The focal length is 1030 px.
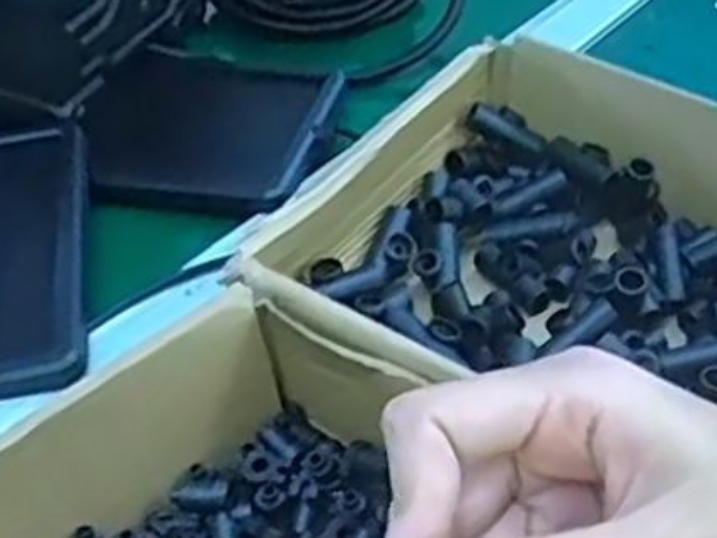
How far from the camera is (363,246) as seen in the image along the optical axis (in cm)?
46.7

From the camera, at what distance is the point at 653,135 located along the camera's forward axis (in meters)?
0.47

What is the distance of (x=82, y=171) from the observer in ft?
1.68

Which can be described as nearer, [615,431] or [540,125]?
[615,431]

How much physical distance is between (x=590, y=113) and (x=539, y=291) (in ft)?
0.33

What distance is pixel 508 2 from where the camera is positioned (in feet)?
3.49

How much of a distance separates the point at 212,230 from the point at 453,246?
0.12 m

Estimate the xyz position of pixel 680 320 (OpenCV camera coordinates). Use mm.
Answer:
(142, 22, 438)

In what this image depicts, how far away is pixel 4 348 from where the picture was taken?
0.43 metres

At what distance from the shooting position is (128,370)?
0.34m

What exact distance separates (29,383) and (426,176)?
19.0cm

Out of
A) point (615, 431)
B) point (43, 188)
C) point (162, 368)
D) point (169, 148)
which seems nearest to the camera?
point (615, 431)

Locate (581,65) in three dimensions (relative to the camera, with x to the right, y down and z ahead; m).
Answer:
(0.104, -0.095, 0.477)

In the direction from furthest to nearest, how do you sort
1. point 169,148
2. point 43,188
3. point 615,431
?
point 169,148, point 43,188, point 615,431

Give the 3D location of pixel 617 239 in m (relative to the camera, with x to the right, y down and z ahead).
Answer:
(0.124, -0.015, 0.484)

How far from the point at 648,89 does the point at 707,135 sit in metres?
0.03

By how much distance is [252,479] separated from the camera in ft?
1.21

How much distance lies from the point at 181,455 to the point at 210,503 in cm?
2.3

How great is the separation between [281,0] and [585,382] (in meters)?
0.48

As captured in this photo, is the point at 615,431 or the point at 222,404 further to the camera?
the point at 222,404

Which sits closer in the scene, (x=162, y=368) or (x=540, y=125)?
(x=162, y=368)

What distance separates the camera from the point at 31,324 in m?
0.44

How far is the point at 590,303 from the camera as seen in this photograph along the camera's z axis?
0.43 meters
